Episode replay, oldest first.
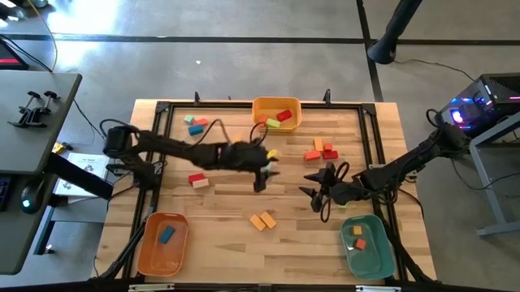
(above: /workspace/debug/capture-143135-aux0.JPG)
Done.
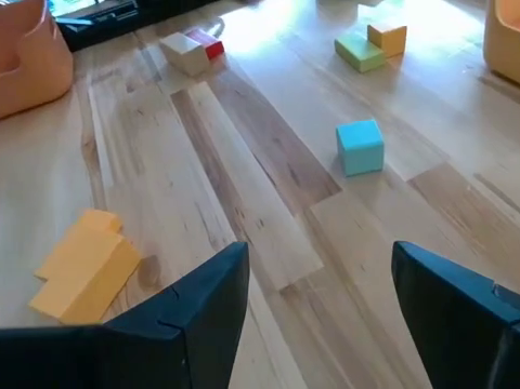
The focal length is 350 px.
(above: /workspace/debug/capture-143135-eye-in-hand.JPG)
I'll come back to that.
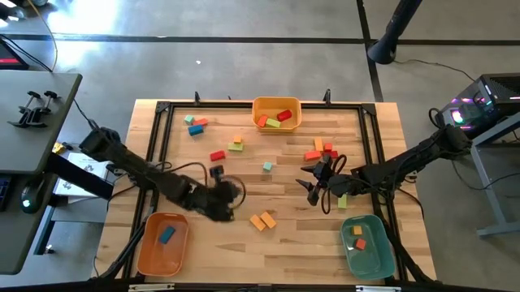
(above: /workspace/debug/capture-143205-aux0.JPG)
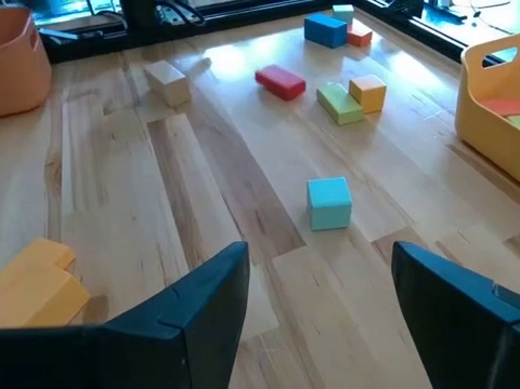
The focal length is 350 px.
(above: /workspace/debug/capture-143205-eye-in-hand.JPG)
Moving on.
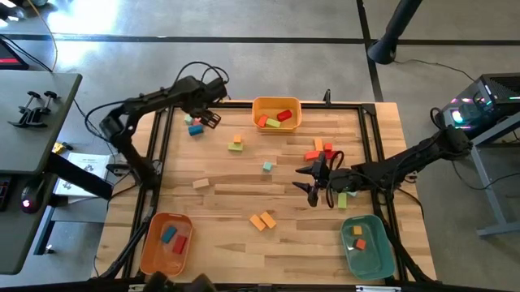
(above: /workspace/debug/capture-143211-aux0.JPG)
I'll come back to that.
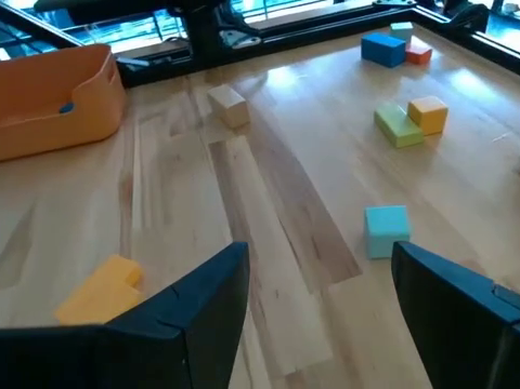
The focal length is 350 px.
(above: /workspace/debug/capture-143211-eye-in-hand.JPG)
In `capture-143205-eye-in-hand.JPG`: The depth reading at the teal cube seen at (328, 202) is 10.0 inches.
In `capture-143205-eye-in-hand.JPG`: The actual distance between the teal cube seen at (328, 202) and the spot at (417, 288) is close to 6.7 inches.
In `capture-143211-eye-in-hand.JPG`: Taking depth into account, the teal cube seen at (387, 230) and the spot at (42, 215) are 13.1 inches apart.
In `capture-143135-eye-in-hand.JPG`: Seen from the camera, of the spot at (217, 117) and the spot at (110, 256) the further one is the spot at (217, 117).
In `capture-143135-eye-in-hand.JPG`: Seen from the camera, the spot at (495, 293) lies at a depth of 2.6 inches.
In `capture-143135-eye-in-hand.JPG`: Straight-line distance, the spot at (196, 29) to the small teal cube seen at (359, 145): 12.8 inches.
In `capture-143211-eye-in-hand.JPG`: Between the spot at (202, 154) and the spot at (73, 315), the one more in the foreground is the spot at (73, 315).
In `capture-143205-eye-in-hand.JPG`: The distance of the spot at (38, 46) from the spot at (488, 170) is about 20.0 inches.
